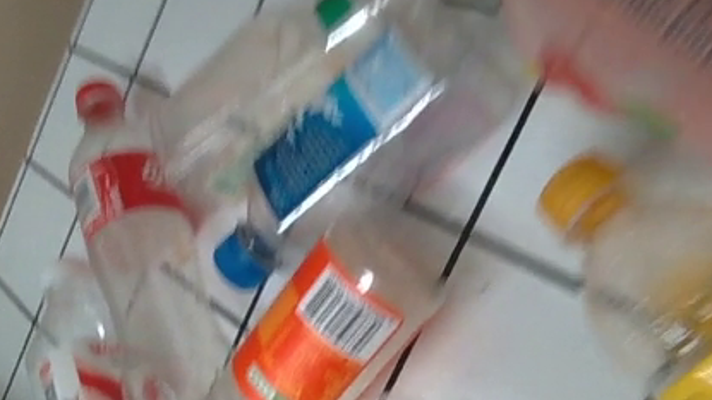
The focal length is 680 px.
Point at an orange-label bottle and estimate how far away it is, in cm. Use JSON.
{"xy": [318, 335], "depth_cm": 27.4}
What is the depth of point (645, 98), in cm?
21.2
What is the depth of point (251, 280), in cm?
34.3
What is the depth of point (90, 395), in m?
0.369
